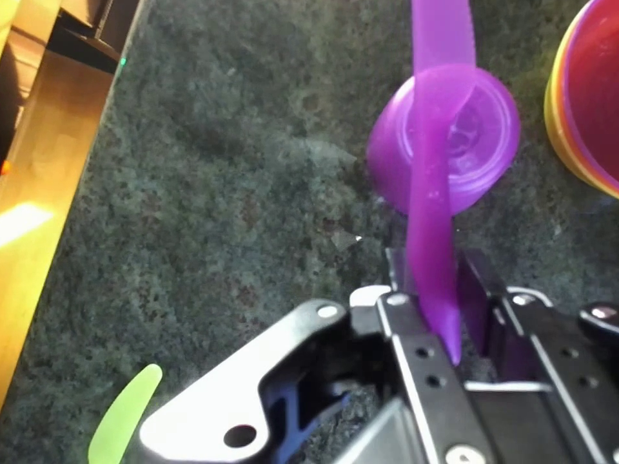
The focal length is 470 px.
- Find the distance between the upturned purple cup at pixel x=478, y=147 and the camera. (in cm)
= 19.1
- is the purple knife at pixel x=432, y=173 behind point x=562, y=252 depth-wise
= No
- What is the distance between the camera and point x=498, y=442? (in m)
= 0.080
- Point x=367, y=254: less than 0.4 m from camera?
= Yes
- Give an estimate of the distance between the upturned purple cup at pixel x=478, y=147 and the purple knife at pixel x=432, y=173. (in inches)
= 1.7
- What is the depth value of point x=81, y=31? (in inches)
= 24.1
